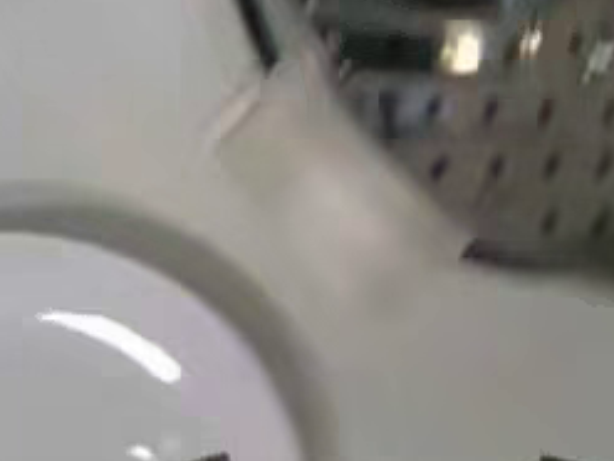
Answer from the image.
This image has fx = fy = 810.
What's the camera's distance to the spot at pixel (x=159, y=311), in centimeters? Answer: 42.7 cm
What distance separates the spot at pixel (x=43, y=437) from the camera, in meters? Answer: 0.433 m
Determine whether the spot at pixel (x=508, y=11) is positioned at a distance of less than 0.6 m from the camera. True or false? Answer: True
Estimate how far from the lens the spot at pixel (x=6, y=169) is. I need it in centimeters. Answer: 42.7 cm
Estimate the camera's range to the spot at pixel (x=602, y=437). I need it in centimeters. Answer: 50.3 cm
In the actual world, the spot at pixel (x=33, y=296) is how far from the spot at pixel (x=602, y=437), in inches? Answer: 13.9 in
